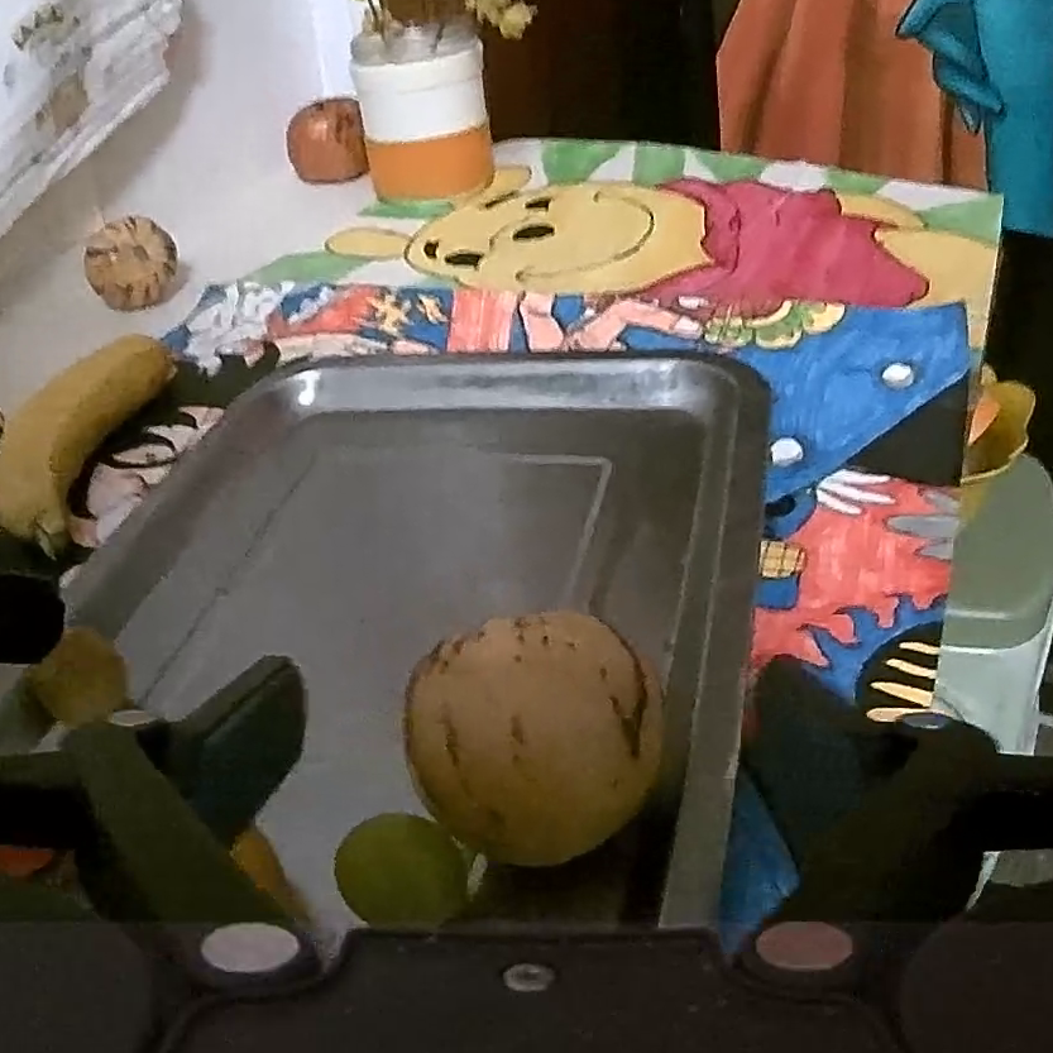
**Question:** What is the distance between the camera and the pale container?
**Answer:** Its depth is about 24.2 in.

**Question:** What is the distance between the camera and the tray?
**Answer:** Its depth is about 11.9 in.

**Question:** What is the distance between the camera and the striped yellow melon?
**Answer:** Its depth is about 6.4 in.

